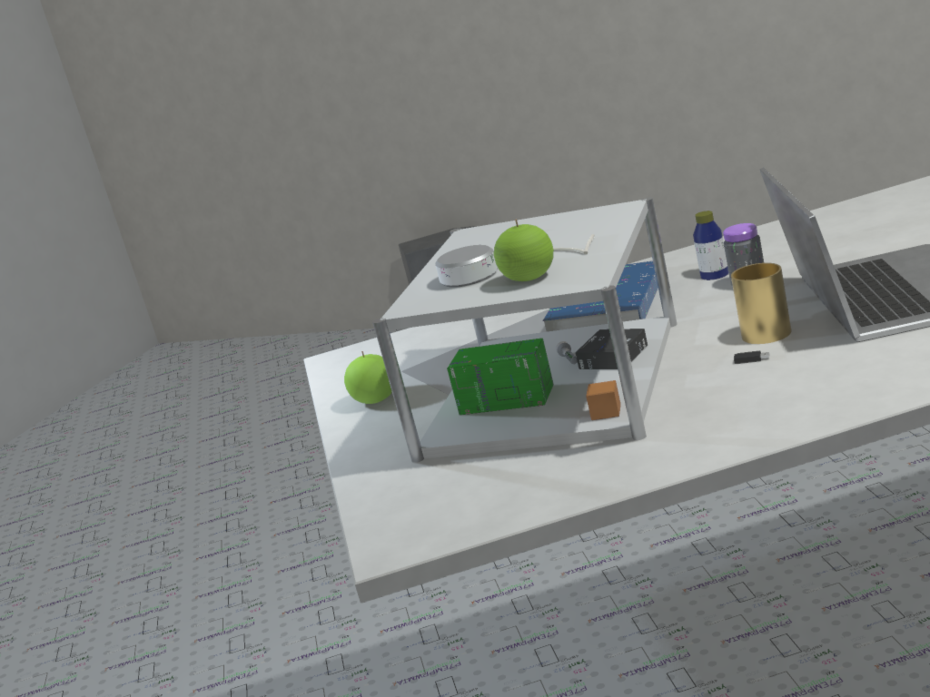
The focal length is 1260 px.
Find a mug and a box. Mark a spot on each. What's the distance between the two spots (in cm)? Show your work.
Mug: at (761, 303), depth ≈ 184.7 cm
Box: at (500, 377), depth ≈ 180.7 cm
Difference across the image ≈ 39.9 cm
Depth difference = 184.7 − 180.7 = 4.0 cm
Total distance = √(difference across the image² + depth difference²) = √(39.9² + 4.0²) = 40.1 cm
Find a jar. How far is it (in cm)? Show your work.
Location: (742, 247)
Opposite edges: (725, 256), (761, 250)
Size in the image = √((761 − 725)² + (256 − 250)²) = 36 px
True size ≈ 5.9 cm
Distance from the camera = focal length × true size / size in the image = 1260 × 5.9 / 36 = 206.5 cm
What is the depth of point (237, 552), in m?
3.726
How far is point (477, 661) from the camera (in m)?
2.910
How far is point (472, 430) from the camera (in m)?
1.786
